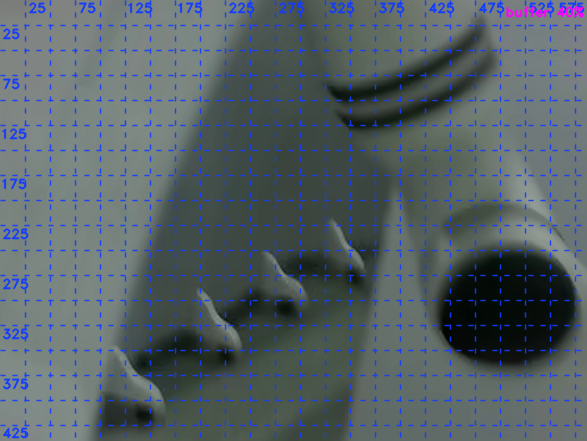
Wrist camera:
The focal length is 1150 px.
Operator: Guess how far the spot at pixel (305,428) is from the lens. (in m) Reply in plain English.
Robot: The depth is 2.60 metres.
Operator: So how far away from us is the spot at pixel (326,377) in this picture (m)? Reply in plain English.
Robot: It's 2.87 metres away.
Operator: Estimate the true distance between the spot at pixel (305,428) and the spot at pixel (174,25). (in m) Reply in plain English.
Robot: 2.32 metres
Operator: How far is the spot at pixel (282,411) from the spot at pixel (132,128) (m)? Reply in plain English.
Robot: I get 2.36 metres.
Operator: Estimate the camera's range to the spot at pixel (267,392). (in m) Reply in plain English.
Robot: Close to 2.73 metres.
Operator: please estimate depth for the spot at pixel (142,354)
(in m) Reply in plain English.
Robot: Roughly 2.78 metres.
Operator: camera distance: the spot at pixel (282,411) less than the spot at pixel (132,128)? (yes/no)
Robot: No.
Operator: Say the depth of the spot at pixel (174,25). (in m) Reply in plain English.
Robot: I'd estimate 0.34 metres.
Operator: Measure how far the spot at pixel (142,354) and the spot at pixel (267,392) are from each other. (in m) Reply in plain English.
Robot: Looks like 0.32 metres.
